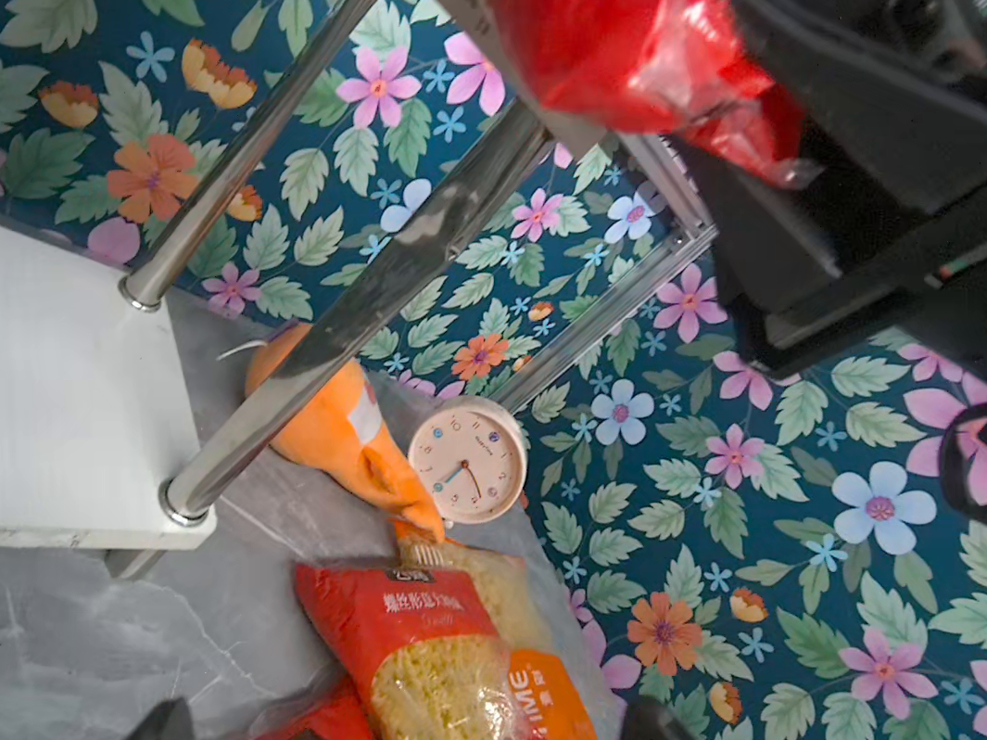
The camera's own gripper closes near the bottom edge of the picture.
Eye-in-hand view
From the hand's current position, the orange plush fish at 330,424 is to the left.
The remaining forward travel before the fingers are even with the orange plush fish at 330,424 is 36.8 cm.
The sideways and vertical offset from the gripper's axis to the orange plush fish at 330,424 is 6.2 cm to the left and 16.4 cm down.
